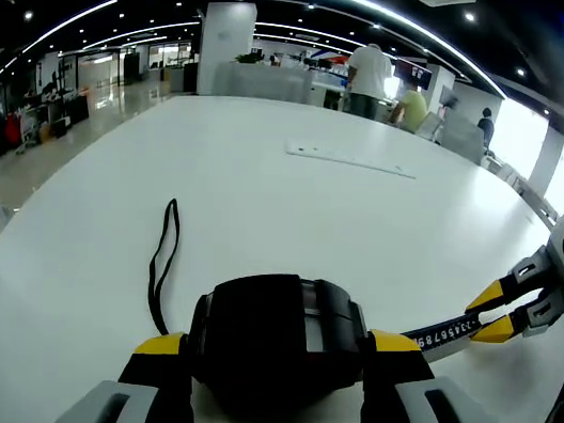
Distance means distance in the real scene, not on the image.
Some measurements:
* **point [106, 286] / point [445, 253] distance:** 0.387 m
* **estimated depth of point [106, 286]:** 0.146 m
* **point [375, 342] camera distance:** 0.079 m
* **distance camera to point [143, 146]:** 0.369 m
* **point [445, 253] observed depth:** 0.243 m
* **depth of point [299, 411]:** 0.101 m
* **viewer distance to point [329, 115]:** 0.757 m
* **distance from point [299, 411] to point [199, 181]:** 0.283 m
